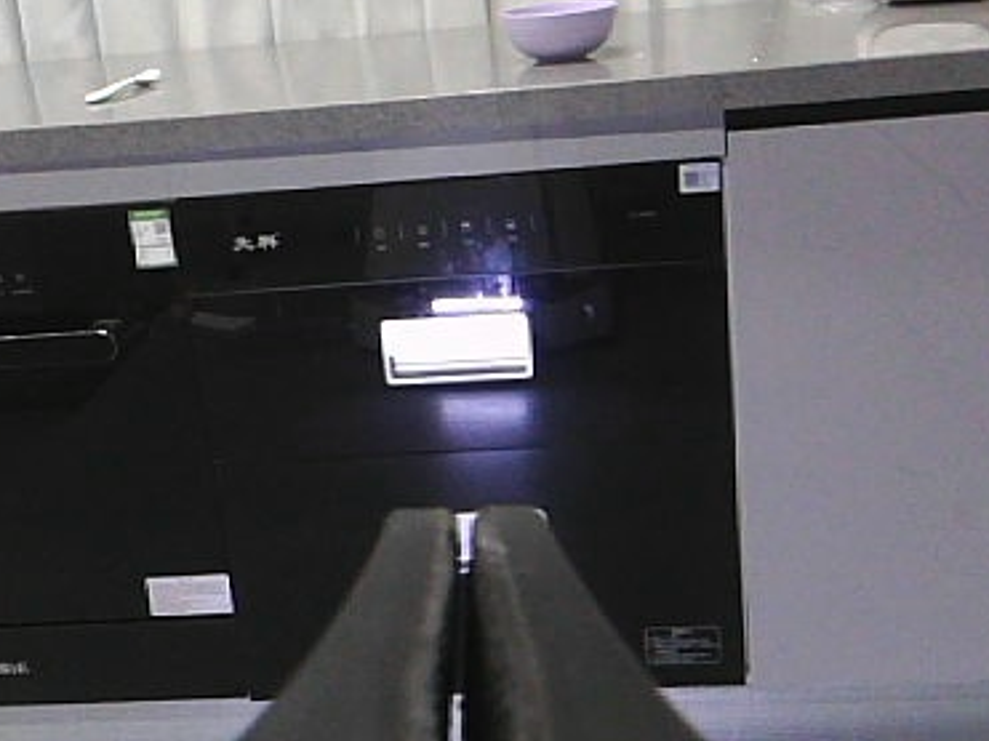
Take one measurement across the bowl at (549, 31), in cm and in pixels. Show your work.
Real size ≈ 10.7 cm
Opposite edges: (511, 34), (609, 28)
Size in pixels = sqrt((609 - 511)^2 + (34 - 28)^2) = 98 px
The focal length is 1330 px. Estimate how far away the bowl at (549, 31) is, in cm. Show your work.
Depth = focal length * real size / size in pixels = 1330 * 10.7 / 98 = 145.2 cm
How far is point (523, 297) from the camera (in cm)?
140.8
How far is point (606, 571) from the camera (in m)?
1.500
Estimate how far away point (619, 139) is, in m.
1.343
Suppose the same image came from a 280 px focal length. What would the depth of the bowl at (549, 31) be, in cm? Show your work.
Depth = focal length * real size / size in pixels = 280 * 10.7 / 98 = 30.6 cm
